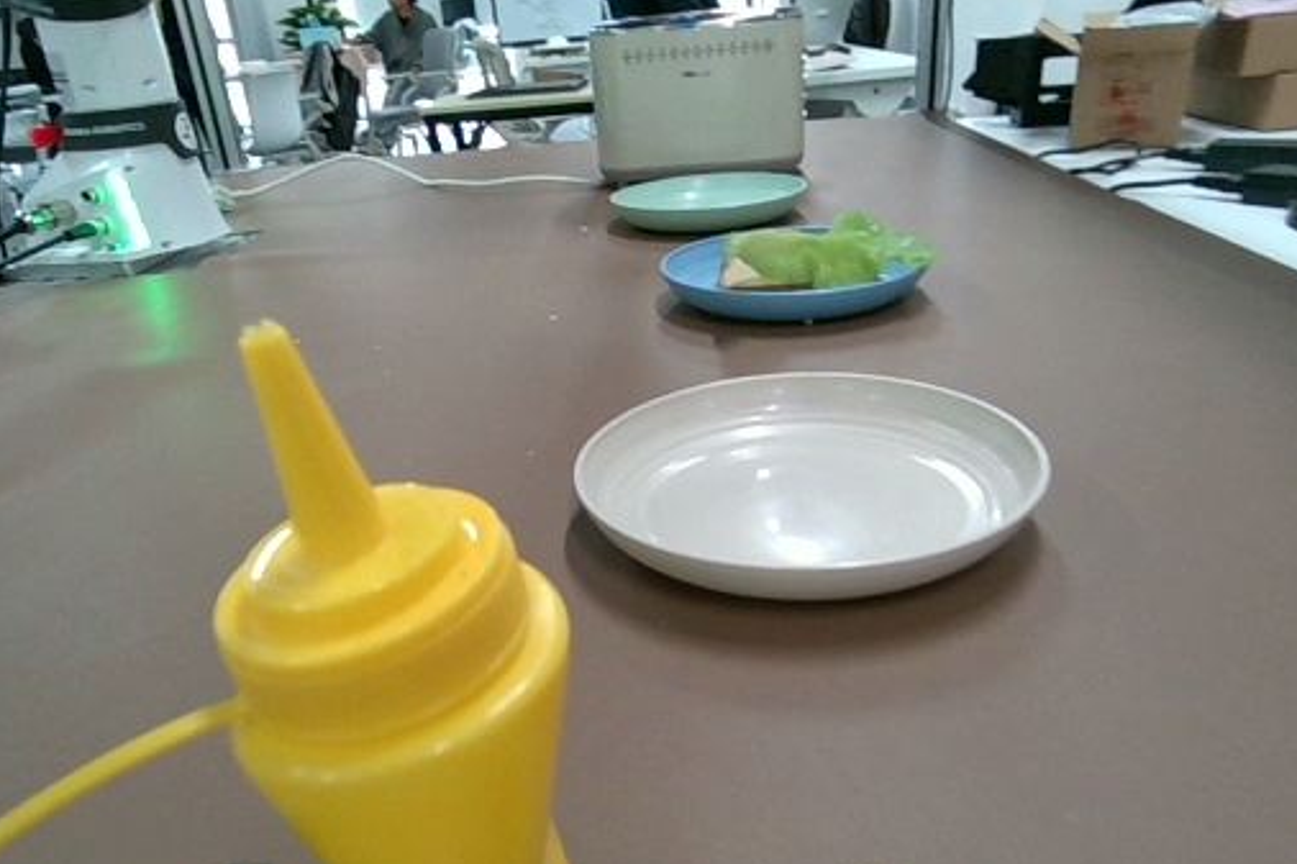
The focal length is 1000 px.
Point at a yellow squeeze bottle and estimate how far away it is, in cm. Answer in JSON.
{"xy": [398, 647], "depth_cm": 11.3}
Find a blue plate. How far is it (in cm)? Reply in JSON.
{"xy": [801, 306], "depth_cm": 65.8}
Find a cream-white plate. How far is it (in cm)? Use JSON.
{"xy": [795, 485], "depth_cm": 45.0}
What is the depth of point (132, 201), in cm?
100.4
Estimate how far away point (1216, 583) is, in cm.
36.6
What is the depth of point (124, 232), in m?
1.010
